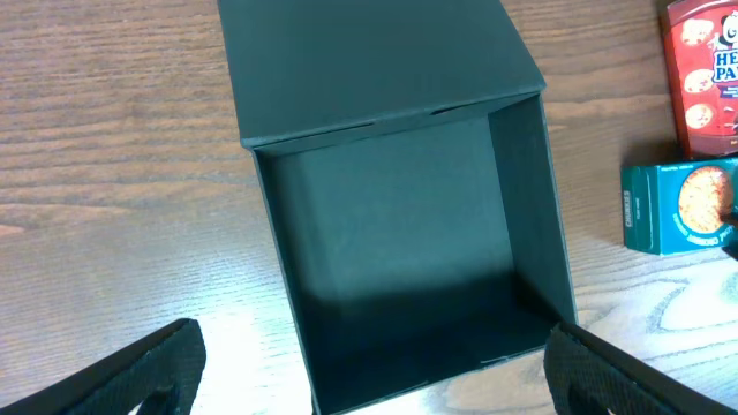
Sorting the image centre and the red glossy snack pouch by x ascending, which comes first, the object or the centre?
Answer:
the centre
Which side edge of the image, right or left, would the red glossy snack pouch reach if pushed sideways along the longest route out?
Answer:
left
